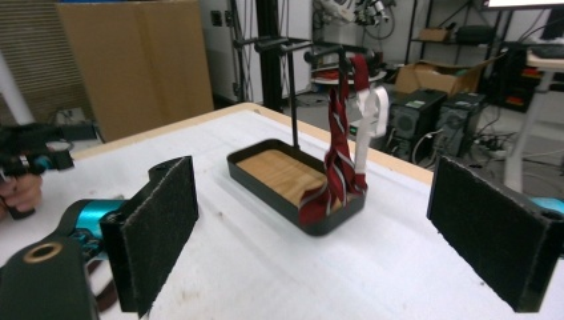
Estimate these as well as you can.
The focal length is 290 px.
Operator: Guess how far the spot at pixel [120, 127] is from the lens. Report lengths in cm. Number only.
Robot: 184.8
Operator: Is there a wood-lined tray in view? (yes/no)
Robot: Yes
